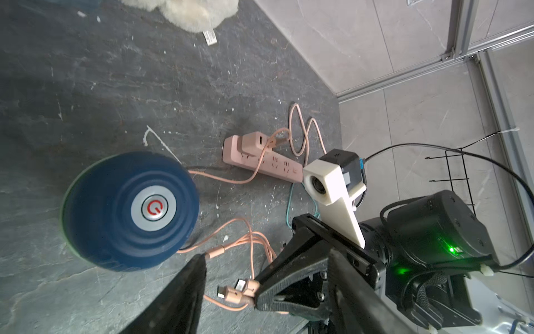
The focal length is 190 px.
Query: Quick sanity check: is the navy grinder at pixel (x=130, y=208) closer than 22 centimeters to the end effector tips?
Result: yes
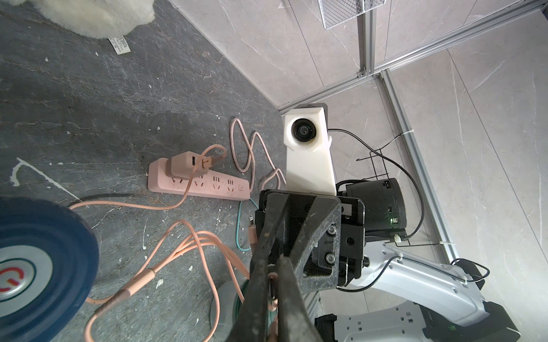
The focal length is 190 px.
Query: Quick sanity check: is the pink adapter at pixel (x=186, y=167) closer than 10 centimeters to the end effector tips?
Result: no
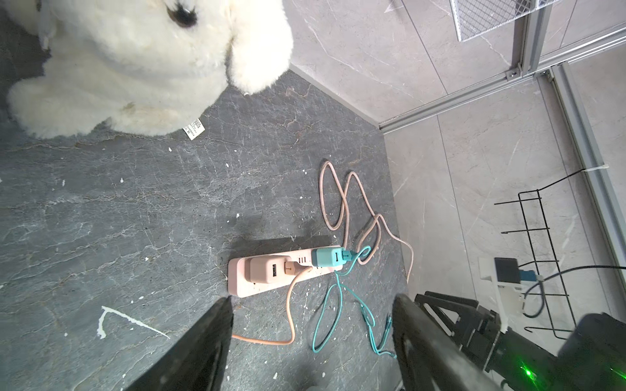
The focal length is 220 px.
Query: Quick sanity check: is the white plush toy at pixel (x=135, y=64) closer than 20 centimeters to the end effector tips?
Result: yes
